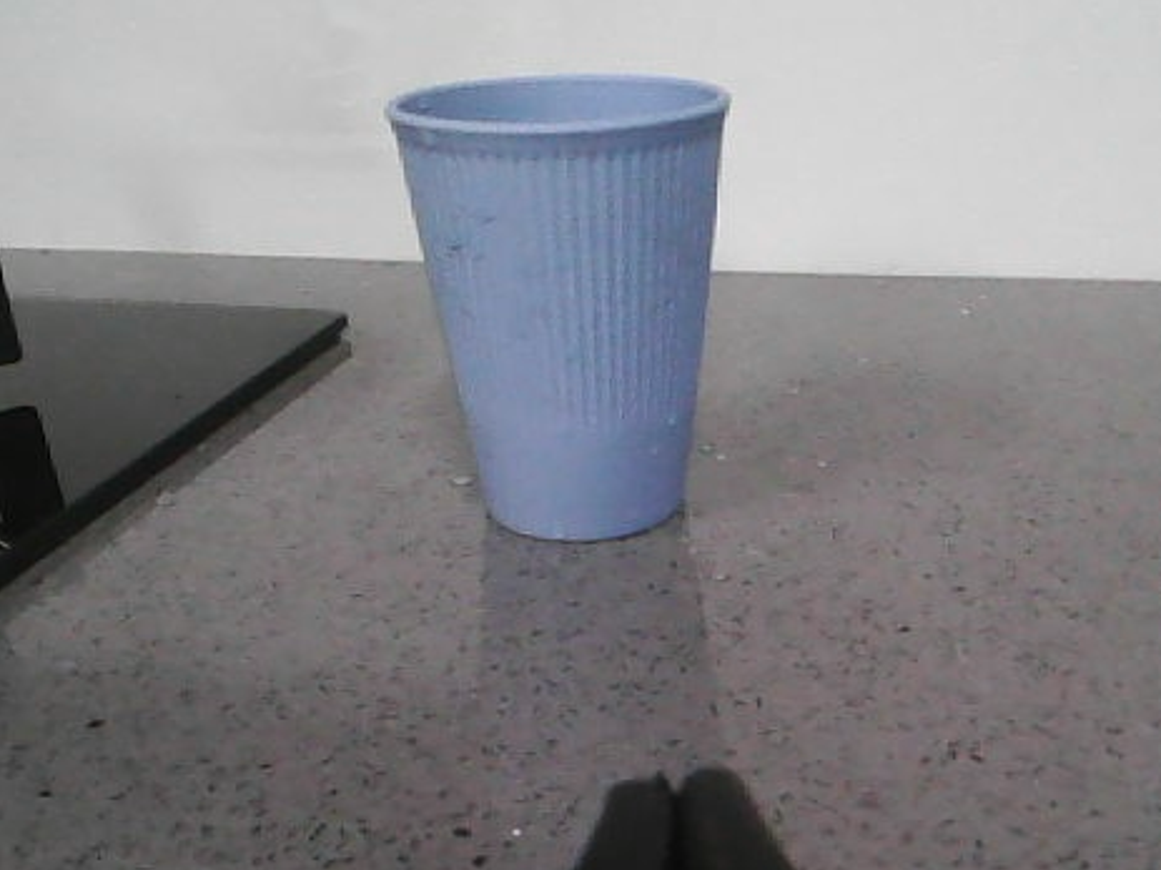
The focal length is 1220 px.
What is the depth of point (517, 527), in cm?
32.6
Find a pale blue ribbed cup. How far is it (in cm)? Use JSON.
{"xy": [562, 189], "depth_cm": 26.8}
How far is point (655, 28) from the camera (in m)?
0.518
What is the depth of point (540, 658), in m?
0.274
